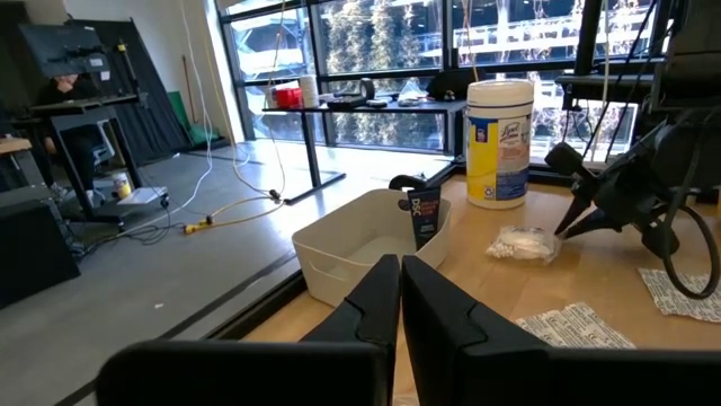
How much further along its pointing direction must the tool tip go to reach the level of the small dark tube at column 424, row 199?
0.367 m.
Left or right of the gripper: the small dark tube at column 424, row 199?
Right.
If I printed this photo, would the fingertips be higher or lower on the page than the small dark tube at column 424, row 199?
Lower.
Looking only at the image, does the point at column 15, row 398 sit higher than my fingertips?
No.
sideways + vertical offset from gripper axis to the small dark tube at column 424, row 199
Right 0.069 m; down 0.102 m.
